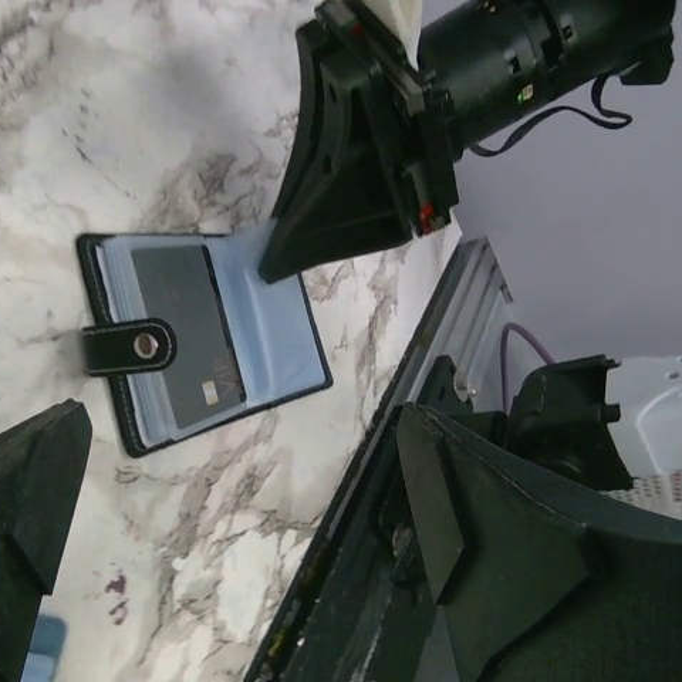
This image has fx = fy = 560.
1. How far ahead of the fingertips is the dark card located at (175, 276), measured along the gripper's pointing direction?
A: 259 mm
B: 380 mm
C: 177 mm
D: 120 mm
D
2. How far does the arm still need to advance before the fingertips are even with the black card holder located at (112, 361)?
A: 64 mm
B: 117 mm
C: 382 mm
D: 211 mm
A
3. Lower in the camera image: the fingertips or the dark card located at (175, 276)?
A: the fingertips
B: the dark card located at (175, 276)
A
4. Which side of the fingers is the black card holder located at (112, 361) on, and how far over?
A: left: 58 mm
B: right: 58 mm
A
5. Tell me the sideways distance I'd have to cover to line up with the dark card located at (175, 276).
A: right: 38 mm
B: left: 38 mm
B
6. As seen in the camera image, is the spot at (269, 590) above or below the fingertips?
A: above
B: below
B
